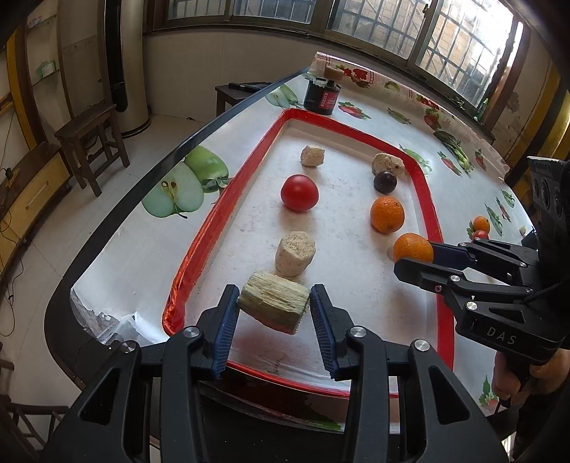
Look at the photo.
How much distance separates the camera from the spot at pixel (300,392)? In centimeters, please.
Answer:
10.9
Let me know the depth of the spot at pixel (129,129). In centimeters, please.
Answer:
139.4
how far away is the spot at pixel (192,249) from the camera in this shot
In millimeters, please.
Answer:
125
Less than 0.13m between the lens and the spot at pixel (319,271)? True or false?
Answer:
False.
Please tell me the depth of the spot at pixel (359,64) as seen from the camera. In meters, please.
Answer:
0.955
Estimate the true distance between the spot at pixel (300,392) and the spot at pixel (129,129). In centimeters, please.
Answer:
202.0
